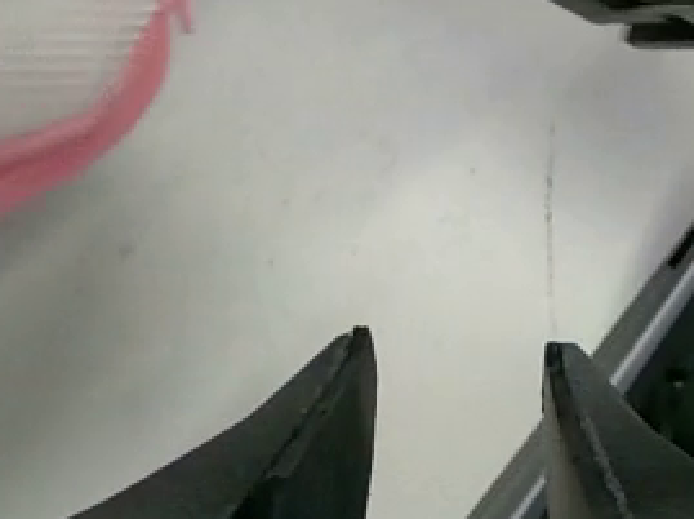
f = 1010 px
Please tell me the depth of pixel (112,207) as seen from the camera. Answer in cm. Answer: Roughly 27.0 centimeters
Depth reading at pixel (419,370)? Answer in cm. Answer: Roughly 33.4 centimeters
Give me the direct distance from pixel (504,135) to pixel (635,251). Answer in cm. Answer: Roughly 9.3 centimeters
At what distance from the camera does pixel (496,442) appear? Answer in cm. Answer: Roughly 35.2 centimeters
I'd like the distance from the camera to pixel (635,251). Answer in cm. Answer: Roughly 42.5 centimeters
